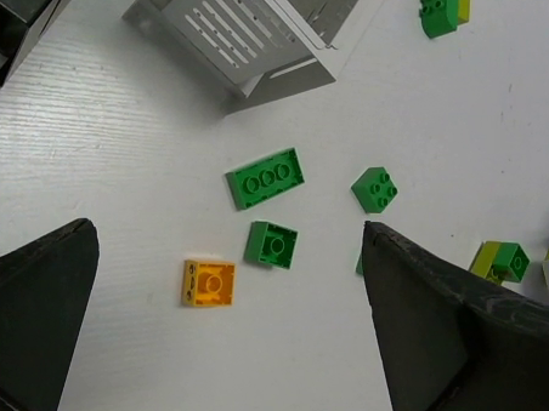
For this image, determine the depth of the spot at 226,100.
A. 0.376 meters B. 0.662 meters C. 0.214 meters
A
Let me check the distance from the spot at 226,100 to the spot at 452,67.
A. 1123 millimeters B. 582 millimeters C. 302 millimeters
C
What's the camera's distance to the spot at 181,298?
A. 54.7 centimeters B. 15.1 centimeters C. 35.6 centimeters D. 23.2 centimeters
C
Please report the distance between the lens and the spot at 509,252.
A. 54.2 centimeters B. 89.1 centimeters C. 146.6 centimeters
A
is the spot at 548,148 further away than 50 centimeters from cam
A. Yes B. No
A
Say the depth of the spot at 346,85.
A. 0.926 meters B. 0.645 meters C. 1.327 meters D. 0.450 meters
D
